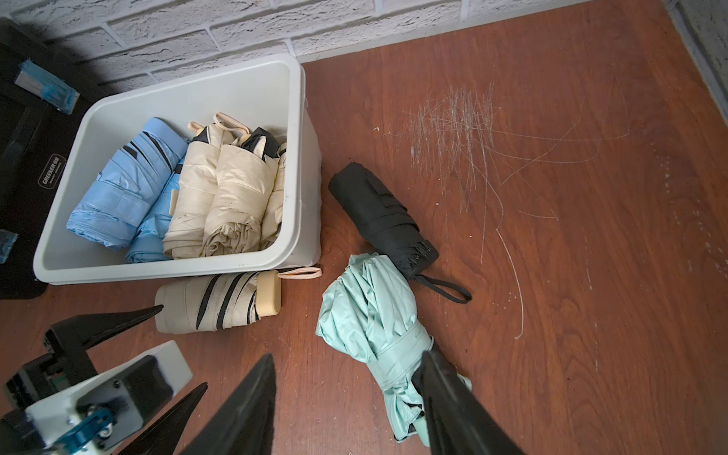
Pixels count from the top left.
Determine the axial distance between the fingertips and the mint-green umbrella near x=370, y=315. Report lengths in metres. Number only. 0.126
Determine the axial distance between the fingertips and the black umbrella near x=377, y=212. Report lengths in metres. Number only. 0.211
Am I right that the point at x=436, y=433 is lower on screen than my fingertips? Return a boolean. true
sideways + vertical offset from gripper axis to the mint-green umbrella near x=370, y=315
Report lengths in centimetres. right 1.7 and down 10.1
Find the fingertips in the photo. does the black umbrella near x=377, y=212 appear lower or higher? higher
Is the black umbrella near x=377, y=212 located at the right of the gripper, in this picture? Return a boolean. true
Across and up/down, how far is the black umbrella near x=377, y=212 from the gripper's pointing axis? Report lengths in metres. right 0.029 and down 0.036
